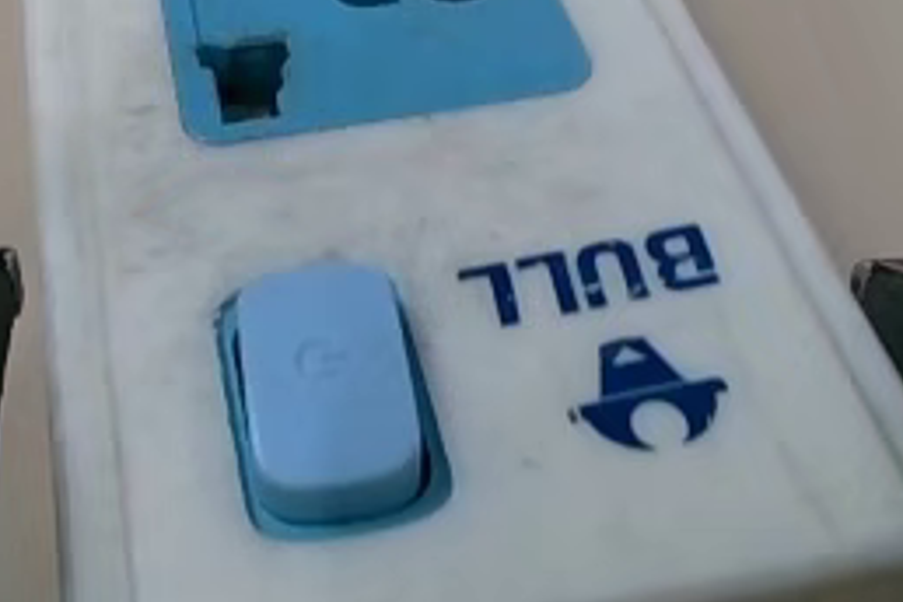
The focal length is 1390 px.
Q1. How wide do my fingers need to spread to hold the blue switch seen at (320, 362) (centimetres)? No need to be exact. Spell it out.
A1. One centimetre

